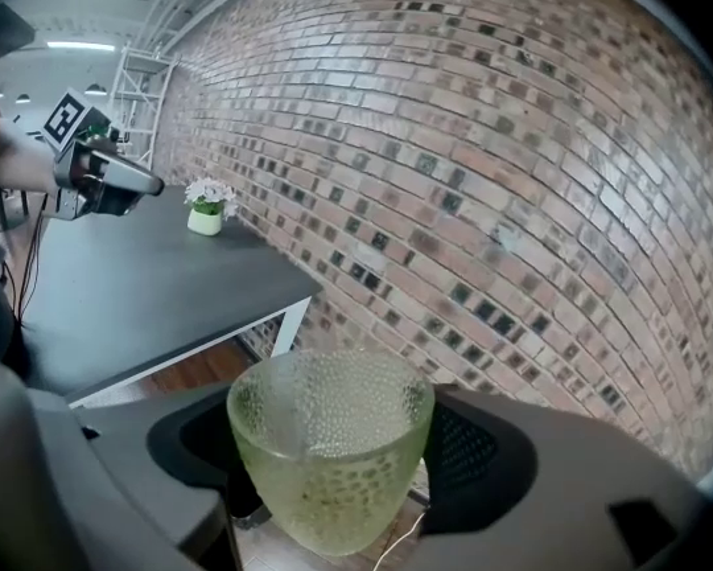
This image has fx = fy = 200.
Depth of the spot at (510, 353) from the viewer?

0.478 m.

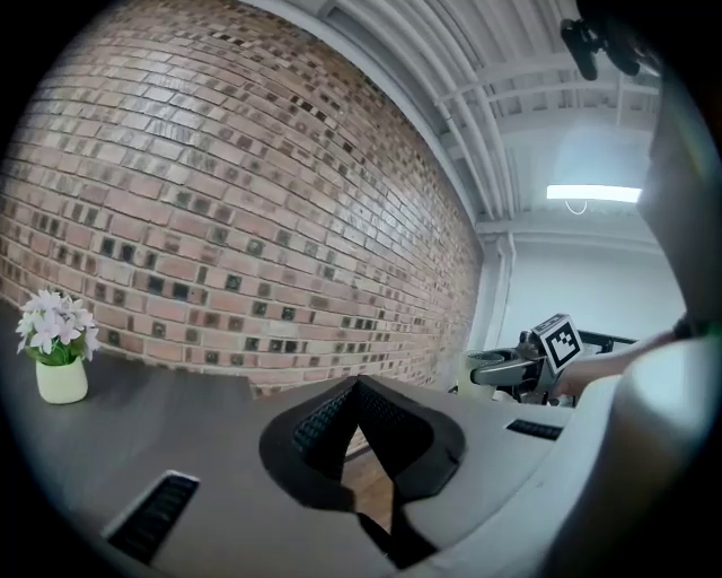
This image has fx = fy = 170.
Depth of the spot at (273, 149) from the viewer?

0.442 m.

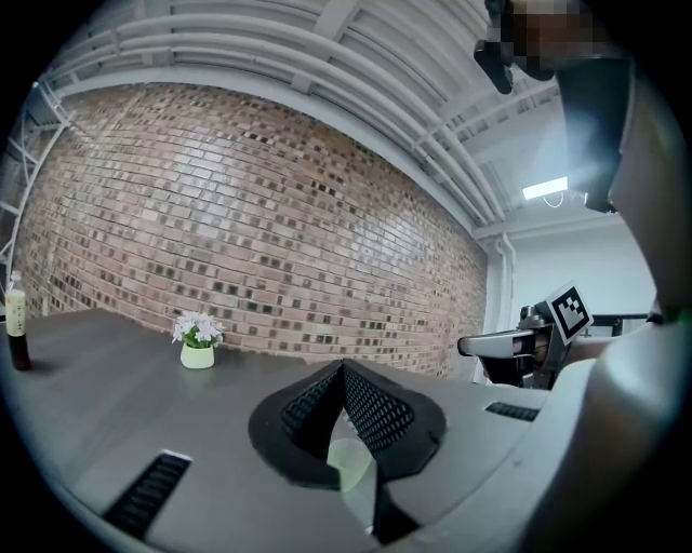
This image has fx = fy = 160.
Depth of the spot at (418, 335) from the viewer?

1.349 m.

